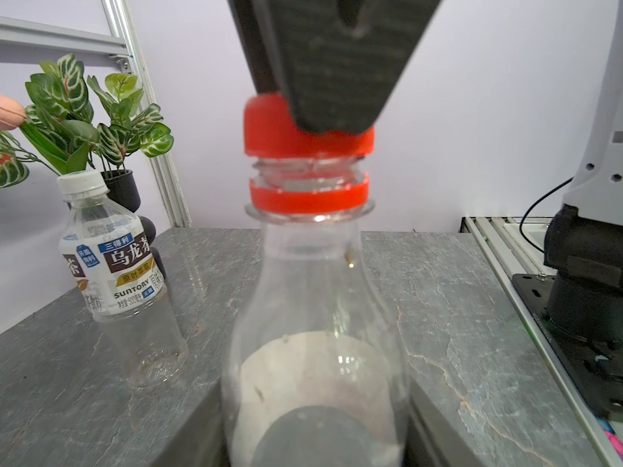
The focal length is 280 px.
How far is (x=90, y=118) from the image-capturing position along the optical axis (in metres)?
0.384

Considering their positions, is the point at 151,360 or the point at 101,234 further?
the point at 151,360

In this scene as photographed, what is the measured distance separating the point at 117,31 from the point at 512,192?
0.888m

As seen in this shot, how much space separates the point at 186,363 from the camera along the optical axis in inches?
12.67

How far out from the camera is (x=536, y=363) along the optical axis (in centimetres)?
27.9

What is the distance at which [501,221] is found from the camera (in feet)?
1.833

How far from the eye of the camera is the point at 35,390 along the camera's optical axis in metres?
0.306

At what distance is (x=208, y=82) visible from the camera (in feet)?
2.010

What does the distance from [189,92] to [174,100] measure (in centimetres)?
4.5

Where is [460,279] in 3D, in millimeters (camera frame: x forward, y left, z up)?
(412, -220, -64)

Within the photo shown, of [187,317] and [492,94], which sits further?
[492,94]

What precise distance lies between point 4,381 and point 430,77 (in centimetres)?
75.0

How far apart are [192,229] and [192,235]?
40 mm

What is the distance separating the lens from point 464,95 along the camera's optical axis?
1.685 feet

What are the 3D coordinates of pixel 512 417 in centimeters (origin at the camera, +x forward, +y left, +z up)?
(23.7, -17.2, -14.8)

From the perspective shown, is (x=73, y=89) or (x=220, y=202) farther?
(x=220, y=202)

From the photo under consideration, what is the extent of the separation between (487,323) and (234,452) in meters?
0.353

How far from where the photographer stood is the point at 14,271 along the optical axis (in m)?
0.442

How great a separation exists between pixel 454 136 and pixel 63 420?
2.260 ft

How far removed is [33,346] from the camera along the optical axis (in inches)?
14.58

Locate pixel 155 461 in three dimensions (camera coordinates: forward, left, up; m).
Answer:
(0.067, 0.038, -0.052)

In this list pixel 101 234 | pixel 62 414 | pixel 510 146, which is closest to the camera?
pixel 101 234

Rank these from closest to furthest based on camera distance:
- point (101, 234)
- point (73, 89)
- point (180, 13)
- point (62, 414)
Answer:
point (101, 234), point (62, 414), point (73, 89), point (180, 13)
